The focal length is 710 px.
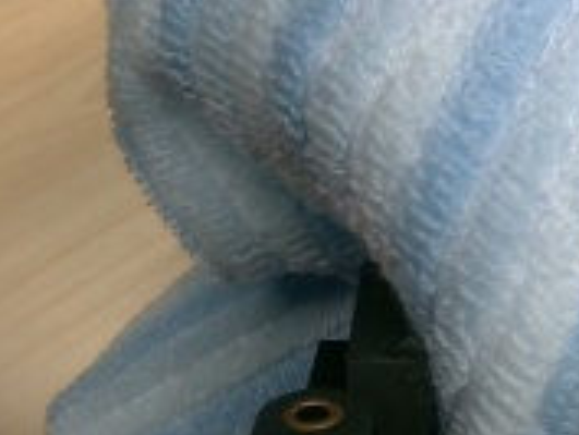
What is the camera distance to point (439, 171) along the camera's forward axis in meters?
0.078

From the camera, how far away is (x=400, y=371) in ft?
0.252

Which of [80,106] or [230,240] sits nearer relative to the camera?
[230,240]

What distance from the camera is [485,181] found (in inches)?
3.01

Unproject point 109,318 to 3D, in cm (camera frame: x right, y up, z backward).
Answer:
(-6.3, -3.7, -27.2)

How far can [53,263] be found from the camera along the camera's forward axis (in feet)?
0.920

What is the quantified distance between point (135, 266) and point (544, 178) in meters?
0.223

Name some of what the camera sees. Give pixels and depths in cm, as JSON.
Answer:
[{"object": "towel", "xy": [469, 161], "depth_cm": 7.7}]

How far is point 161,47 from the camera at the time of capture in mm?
97

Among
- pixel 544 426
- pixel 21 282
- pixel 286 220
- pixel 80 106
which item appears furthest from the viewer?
pixel 80 106

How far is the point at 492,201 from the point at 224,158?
0.043 m

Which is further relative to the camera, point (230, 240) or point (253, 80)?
point (230, 240)

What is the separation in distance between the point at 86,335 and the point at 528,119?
223 millimetres

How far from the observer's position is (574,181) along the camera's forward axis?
0.242ft

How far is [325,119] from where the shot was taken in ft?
0.277

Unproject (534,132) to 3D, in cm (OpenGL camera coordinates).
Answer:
(2.7, 1.0, -7.6)

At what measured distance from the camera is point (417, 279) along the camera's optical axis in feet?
0.263
